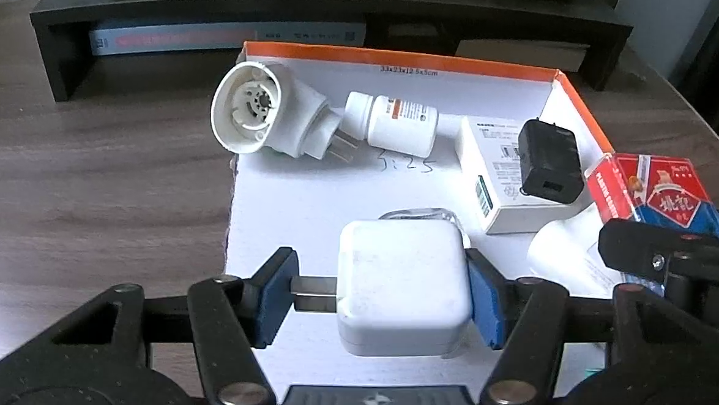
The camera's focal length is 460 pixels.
1. Does the orange-rimmed white box at pixel column 298, row 204 have to move farther from or closer to the camera to get to the white charger at pixel column 404, row 287?
closer
2. Considering only width, is the white charger at pixel column 404, row 287 narrow enough to pass between fingers opened to 50 millimeters? Write 1 for yes and 0 for no.
1
3. Benchmarked against the white bottle at pixel column 393, row 124, is the white charger at pixel column 404, row 287 farther or closer from the viewer's standpoint?
closer
4. If the robot picked up the white charger at pixel column 404, row 287, which way would it have to carry it in the image to reach the white bottle at pixel column 393, row 124, down or up?
up
